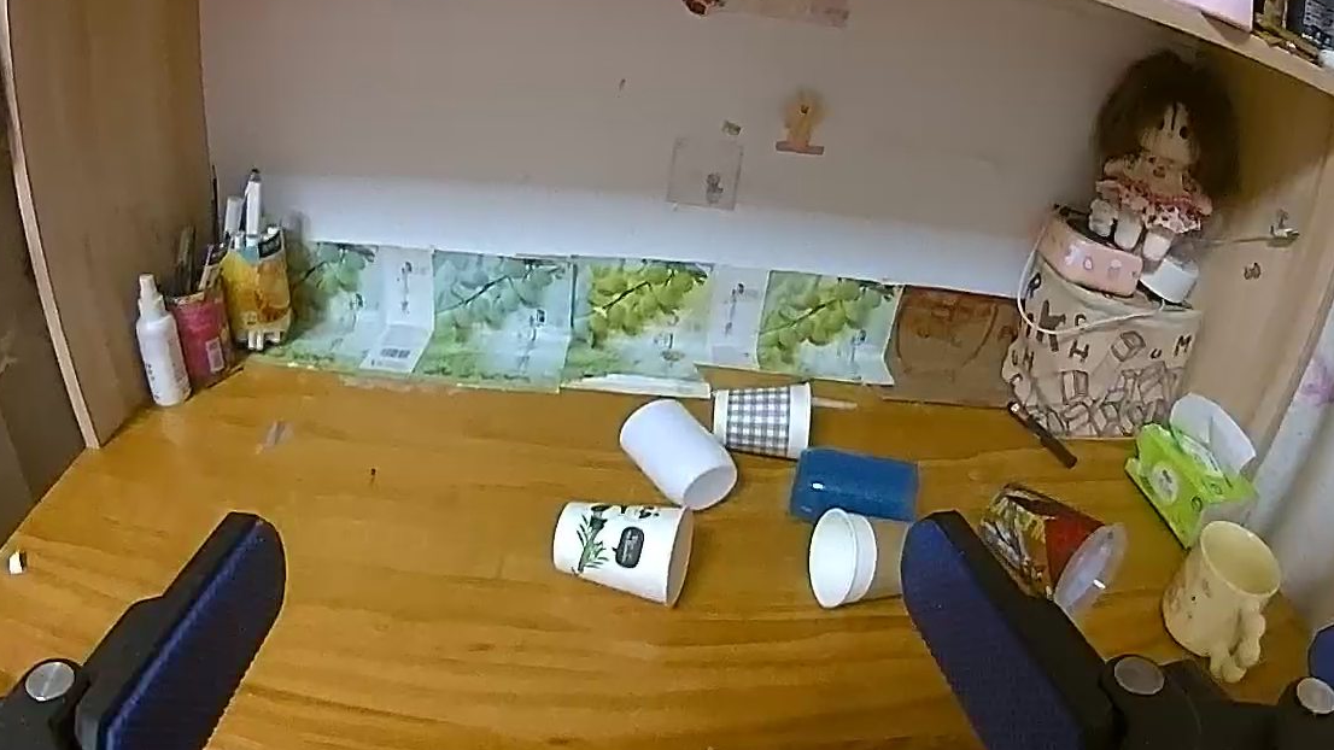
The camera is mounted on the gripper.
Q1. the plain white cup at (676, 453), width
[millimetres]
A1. 61 mm

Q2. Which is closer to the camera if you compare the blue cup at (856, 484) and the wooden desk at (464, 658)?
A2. the wooden desk

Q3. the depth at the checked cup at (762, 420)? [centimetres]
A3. 62.4 cm

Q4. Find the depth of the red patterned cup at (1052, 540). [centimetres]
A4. 45.9 cm

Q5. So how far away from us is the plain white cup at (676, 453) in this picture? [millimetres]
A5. 576 mm

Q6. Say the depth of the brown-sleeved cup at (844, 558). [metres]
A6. 0.472 m

